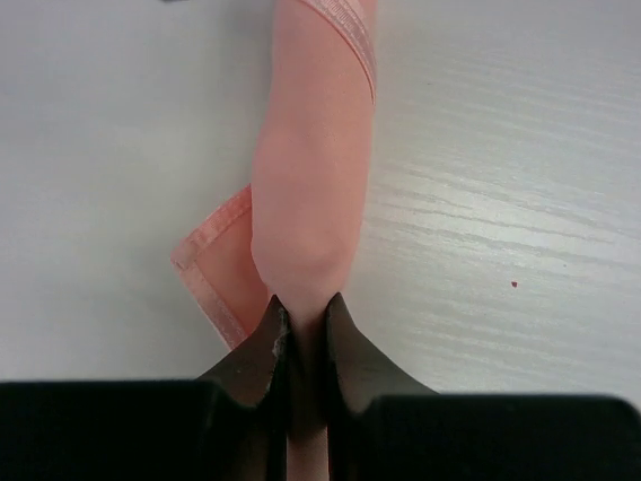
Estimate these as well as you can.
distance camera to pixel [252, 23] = 17.2 centimeters.
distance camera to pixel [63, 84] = 17.5 centimeters.
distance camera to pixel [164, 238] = 16.9 centimeters.
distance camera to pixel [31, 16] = 17.8 centimeters.
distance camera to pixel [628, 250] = 15.8 centimeters.
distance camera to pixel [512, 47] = 16.5 centimeters.
